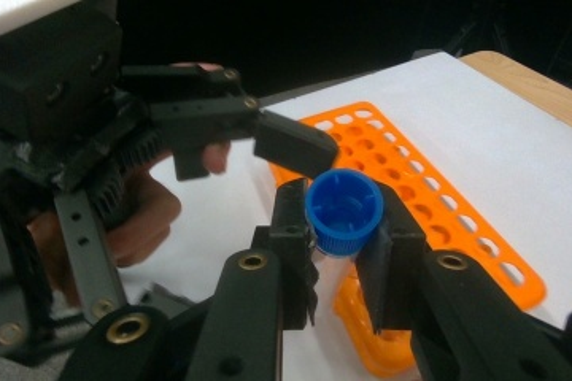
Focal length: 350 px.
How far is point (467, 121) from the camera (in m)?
0.41
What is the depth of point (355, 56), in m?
1.27
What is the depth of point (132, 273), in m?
0.31
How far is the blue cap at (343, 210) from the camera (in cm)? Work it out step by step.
Physical size ≈ 2.2 cm
Endpoints: (343, 169), (343, 256)
Size in the image = 256 - 169 = 87 px
Depth = focal length × physical size / size in the image = 350 × 2.2 / 87 = 8.9 cm
